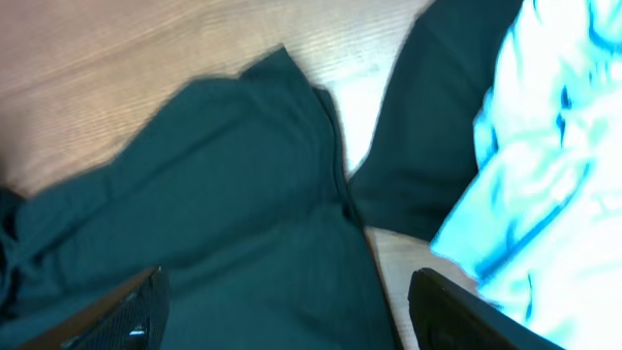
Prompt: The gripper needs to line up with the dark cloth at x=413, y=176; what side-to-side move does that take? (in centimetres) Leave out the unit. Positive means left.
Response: -9.8

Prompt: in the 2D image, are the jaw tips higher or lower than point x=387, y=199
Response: lower

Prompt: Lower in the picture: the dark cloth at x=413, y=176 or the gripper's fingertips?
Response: the gripper's fingertips

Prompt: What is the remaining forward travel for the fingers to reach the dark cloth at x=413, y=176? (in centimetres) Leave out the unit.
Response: 16.5

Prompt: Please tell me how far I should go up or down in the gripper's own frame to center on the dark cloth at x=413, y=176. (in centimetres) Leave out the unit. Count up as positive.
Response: -4.8

